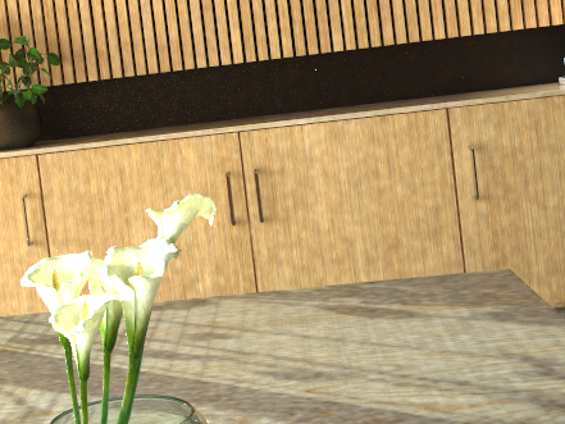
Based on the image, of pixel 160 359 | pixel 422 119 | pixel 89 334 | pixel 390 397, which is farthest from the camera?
pixel 422 119

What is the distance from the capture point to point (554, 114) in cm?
678

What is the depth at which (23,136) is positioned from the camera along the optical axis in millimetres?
6946

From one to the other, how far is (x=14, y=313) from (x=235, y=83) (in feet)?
6.85

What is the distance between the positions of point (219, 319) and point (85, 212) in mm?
3699

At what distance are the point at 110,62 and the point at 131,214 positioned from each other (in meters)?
1.25

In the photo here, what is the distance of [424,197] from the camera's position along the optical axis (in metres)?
6.84

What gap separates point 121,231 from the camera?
270 inches

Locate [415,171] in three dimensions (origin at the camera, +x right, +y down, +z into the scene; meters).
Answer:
(0.77, -0.25, 6.82)

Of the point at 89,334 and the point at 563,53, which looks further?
the point at 563,53

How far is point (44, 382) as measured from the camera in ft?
9.17

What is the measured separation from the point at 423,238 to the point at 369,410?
456 centimetres

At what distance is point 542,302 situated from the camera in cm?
314

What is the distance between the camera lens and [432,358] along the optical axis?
2709 millimetres

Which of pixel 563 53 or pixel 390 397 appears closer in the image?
pixel 390 397

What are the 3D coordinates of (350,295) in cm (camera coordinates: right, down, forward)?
(20, 24, 345)

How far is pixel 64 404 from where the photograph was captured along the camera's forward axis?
8.52 feet

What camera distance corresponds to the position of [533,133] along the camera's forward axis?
680cm

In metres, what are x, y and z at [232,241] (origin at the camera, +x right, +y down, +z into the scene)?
(-0.30, 0.18, 6.87)

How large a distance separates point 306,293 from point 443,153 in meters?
3.44

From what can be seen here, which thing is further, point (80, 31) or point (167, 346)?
point (80, 31)

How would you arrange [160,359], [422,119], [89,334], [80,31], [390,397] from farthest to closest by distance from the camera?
[80,31]
[422,119]
[160,359]
[390,397]
[89,334]

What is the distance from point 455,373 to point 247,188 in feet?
14.2
